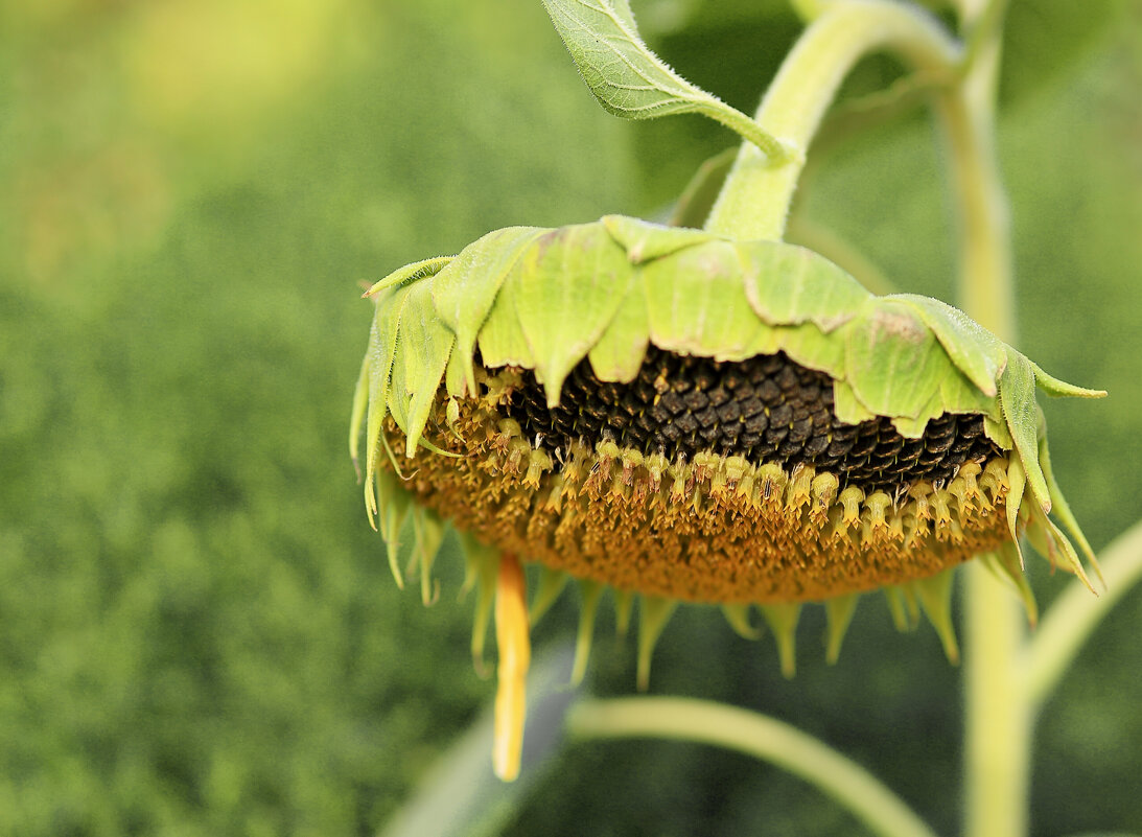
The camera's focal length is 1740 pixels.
> What's the camera's distance to the orange-brown seed disc (cm)?
37.9
> In this picture, how far from the camera is the spot at pixel column 836, row 321 (cm)?
33.9
> What's the depth of the sunflower in this frame (cm)?
36.2
> how far away is the sunflower at pixel column 693, row 433 from the orange-brown seed disc at pixel column 696, row 516
Answer in cm.
2.5
> Is the spot at pixel column 622, row 442 less than 20 centimetres away from where the picture was taken? (Y/N)
N
> Is the camera more than 20 centimetres away from the spot at pixel column 677, row 442? (Y/N)
Y
